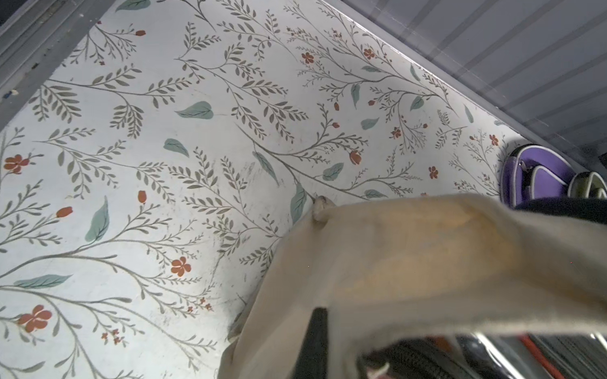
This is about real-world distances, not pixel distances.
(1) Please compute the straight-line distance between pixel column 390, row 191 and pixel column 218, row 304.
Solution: 21.3 cm.
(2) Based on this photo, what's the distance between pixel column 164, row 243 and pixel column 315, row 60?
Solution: 24.6 cm.
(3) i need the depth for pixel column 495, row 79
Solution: 40.4 cm.
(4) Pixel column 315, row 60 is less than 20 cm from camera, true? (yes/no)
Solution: No.
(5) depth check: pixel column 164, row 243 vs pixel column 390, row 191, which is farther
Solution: Pixel column 390, row 191.
